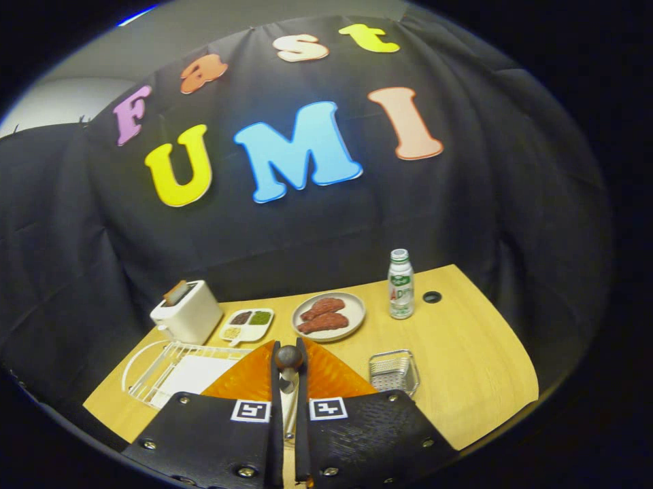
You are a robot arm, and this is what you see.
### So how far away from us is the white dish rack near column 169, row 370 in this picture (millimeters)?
The camera is 388 mm from the white dish rack near column 169, row 370.

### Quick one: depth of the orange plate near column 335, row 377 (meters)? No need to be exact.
About 0.09 m from the camera.

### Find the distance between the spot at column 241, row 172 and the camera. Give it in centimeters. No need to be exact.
Close to 64 cm.

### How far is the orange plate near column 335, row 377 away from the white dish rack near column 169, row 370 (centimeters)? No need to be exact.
My estimate is 60 cm.

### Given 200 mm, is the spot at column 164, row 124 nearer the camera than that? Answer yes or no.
no

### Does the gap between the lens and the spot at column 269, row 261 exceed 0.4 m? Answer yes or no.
yes

